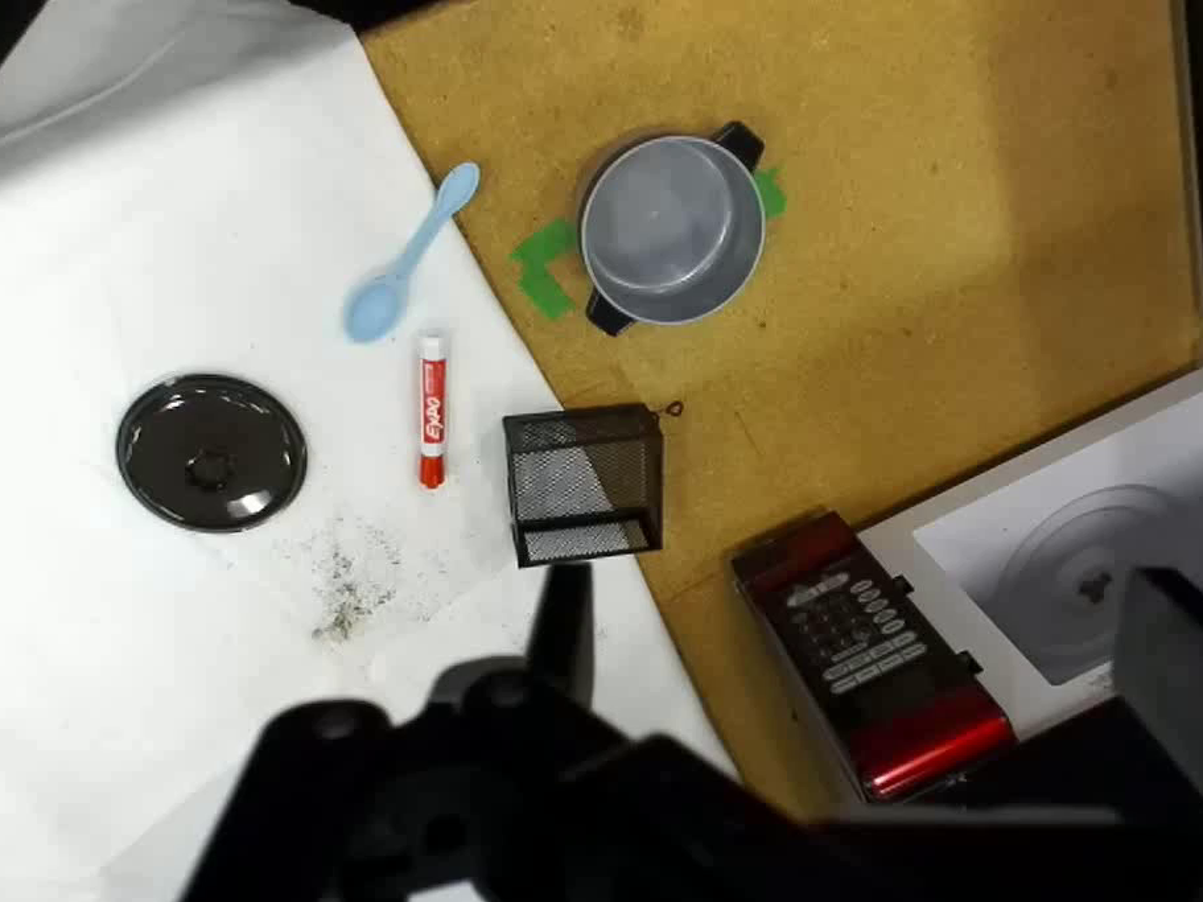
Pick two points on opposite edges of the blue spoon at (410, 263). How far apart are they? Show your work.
True size: about 14.2 cm
Edge pixels: (350, 339), (480, 177)
Apparent size = sqrt((480 - 350)^2 + (339 - 177)^2) = 208 px
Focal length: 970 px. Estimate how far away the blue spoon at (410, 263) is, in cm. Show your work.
Depth = focal length * true size / apparent size = 970 * 14.2 / 208 = 66.2 cm
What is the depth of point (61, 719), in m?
0.75
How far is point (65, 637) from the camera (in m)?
0.72
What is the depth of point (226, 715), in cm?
78.0
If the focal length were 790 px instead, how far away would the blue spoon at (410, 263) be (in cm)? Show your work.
Depth = focal length * true size / apparent size = 790 * 14.2 / 208 = 53.9 cm
